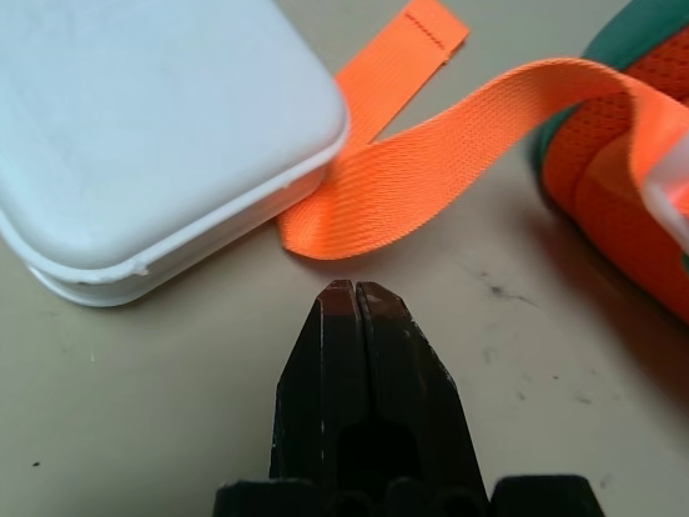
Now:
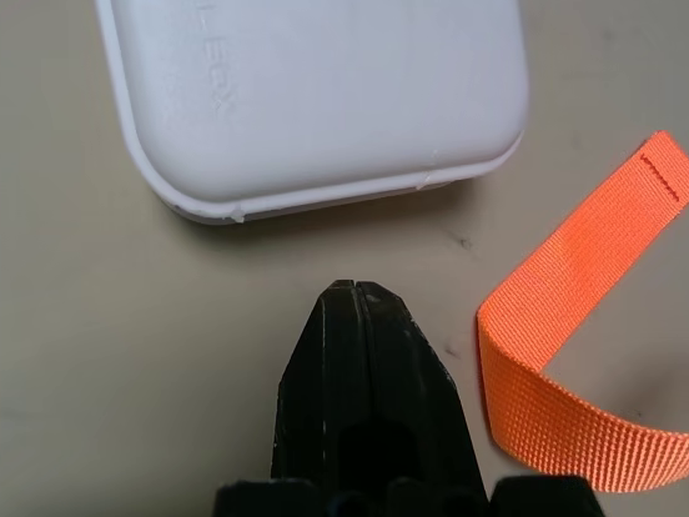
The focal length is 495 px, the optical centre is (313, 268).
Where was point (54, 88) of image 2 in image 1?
out of view
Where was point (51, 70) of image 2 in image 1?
out of view
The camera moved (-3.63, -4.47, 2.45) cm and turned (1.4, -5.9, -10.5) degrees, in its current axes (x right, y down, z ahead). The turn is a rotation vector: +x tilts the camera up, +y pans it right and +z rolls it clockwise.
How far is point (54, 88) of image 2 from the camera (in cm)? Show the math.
Same point in image 1: out of view, so can't triangulate
Estimated depth ≈ 11.4 cm
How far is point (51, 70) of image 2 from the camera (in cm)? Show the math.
Same point in image 1: out of view, so can't triangulate
Estimated depth ≈ 11.5 cm
